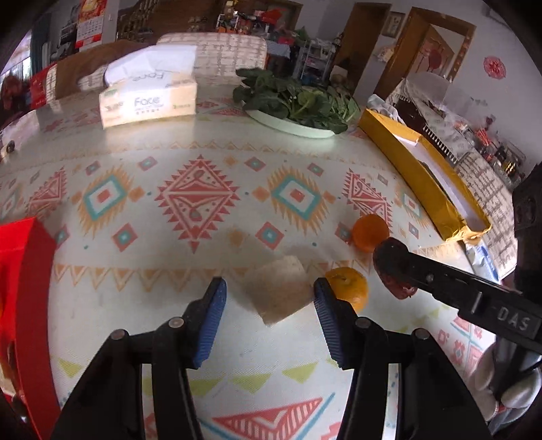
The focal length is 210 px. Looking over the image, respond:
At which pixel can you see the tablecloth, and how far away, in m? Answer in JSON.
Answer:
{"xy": [203, 237], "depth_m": 0.147}

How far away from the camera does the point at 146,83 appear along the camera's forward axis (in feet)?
0.604

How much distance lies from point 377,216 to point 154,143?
24.5cm

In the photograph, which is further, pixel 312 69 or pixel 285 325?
pixel 312 69

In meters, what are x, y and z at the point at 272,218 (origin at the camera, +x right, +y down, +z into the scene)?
(0.002, -0.008, 0.172)

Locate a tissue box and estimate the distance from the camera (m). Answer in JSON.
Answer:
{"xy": [149, 102], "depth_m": 0.200}

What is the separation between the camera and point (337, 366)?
11.1 cm

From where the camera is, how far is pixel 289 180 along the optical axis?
20.7 centimetres

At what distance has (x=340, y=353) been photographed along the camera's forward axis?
0.065m

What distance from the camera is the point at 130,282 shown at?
0.112 meters

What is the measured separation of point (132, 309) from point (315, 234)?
0.150m

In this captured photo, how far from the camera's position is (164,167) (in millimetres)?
180

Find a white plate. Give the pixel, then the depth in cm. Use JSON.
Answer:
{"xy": [291, 125], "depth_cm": 25.2}

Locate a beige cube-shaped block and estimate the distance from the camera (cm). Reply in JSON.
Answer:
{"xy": [278, 289], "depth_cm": 10.3}

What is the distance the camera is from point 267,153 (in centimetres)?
22.7

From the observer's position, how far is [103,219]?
13.1cm

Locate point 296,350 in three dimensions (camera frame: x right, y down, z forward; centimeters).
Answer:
(1.6, 7.7, 11.3)

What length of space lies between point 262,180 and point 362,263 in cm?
12.0

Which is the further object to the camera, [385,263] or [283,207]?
[283,207]

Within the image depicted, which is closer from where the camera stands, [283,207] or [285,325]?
[285,325]

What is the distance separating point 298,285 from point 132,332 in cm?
10.4
